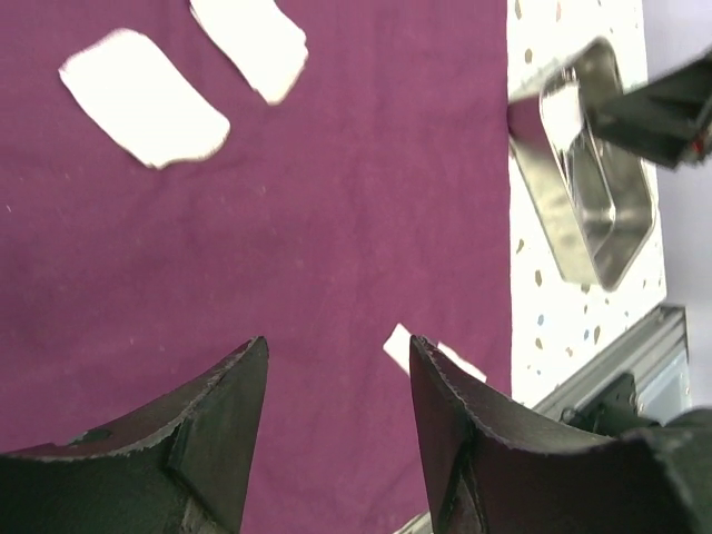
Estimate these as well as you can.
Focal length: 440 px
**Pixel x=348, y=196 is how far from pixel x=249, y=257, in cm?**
8.6 cm

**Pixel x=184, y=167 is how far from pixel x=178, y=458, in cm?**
21.1 cm

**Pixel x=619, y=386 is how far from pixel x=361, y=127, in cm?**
48.6 cm

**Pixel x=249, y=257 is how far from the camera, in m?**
0.273 m

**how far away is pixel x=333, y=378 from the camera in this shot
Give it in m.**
0.313 m

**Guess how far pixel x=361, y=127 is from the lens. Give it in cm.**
31.8 cm

